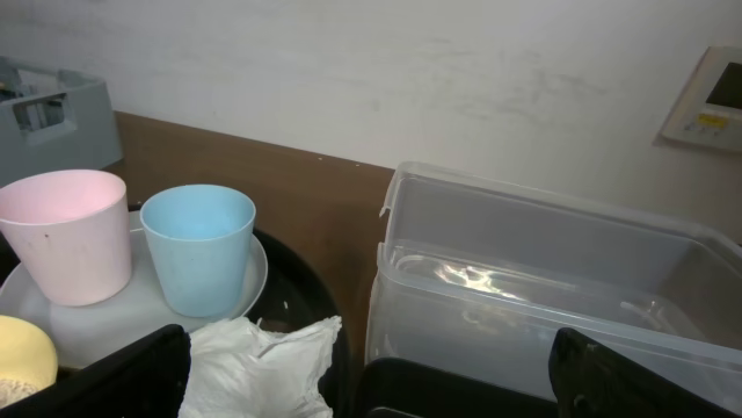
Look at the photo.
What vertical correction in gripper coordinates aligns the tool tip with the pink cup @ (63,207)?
4.6 cm down

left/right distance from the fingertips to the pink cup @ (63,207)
23.4 cm to the left

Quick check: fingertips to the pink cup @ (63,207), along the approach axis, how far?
18.5 cm

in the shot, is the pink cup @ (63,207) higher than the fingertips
yes

